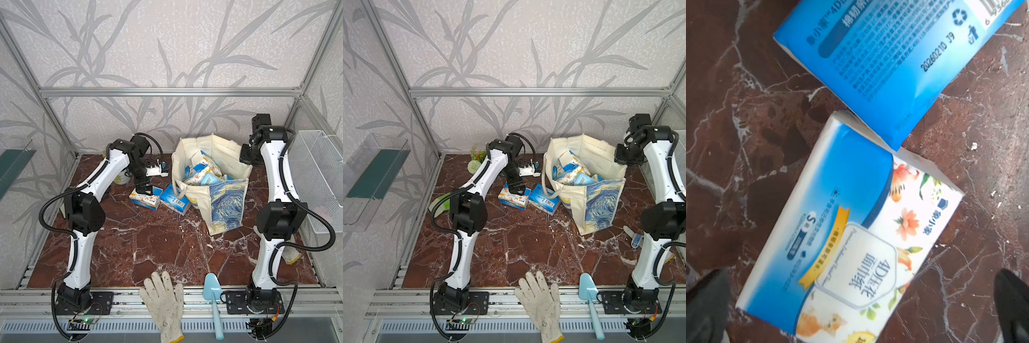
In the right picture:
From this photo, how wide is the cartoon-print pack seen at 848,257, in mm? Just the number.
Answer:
86
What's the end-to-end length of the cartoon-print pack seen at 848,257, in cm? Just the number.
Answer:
12.9
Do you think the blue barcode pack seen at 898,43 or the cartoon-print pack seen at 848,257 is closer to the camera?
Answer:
blue barcode pack
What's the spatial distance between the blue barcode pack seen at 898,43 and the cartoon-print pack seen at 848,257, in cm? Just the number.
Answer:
11.7
